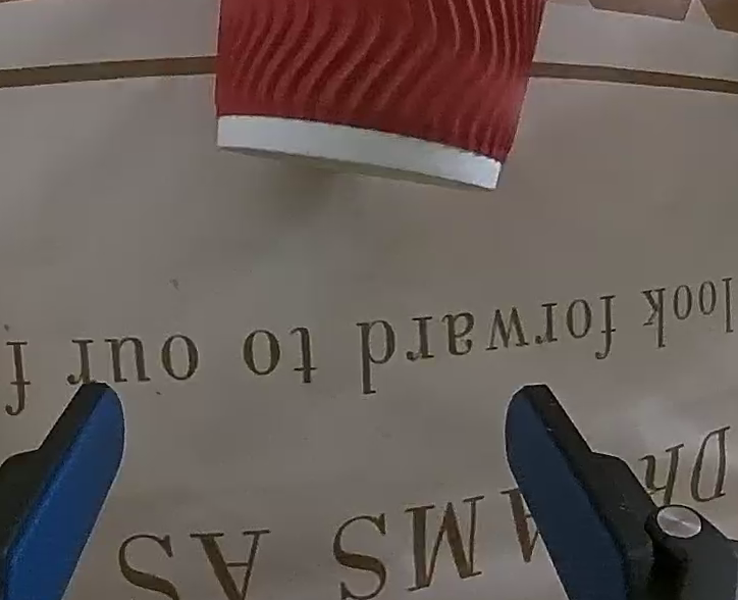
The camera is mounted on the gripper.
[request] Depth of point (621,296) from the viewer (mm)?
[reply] 191
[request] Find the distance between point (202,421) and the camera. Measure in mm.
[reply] 161
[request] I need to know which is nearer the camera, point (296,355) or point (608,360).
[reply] point (296,355)
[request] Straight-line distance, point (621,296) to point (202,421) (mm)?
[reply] 132
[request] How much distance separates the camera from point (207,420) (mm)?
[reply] 161
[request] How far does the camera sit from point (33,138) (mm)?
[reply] 143
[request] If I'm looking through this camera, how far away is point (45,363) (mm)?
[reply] 149
